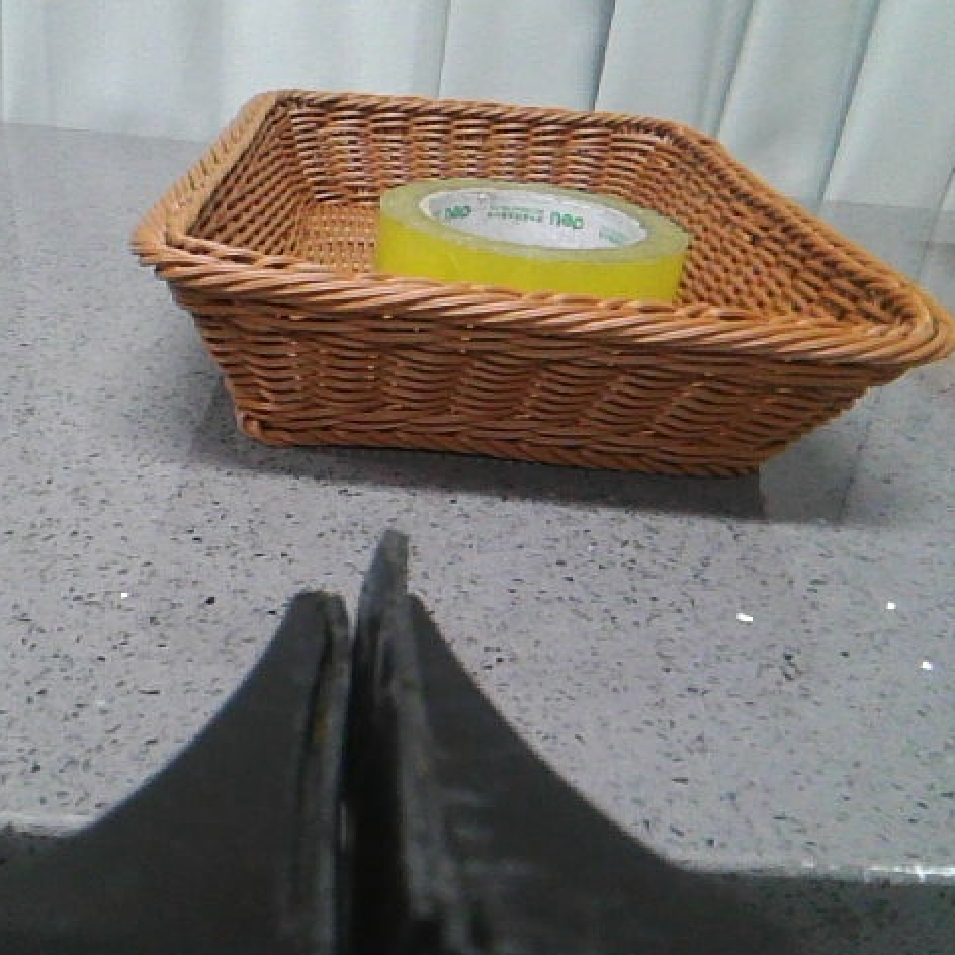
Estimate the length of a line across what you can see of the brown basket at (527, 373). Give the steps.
Real size ≈ 23.2 cm
Edge pixels: (137, 256), (948, 314)
Size in pixels = √((948 - 137)² + (314 - 256)²) = 813 px
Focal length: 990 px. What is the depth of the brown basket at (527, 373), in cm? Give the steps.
Depth = focal length · real size / size in pixels = 990 · 23.2 / 813 = 28.3 cm
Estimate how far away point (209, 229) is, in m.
0.345
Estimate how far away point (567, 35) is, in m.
0.709
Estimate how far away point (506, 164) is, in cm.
56.4
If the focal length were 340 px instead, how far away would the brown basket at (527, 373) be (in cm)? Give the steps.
Depth = focal length · real size / size in pixels = 340 · 23.2 / 813 = 9.7 cm
